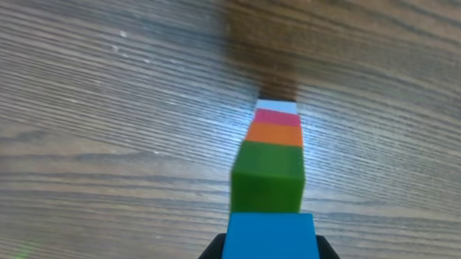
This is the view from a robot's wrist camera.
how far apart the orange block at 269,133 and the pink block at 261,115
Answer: 26 millimetres
